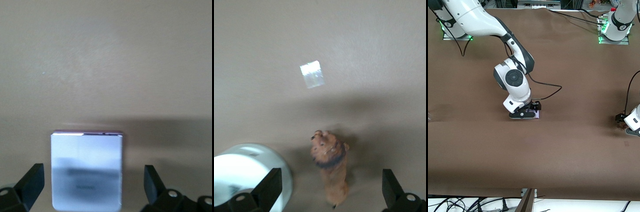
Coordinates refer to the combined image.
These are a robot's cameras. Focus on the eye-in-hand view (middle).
The separation between the fingertips and the lion statue at (331, 170) measures 0.3 centimetres.
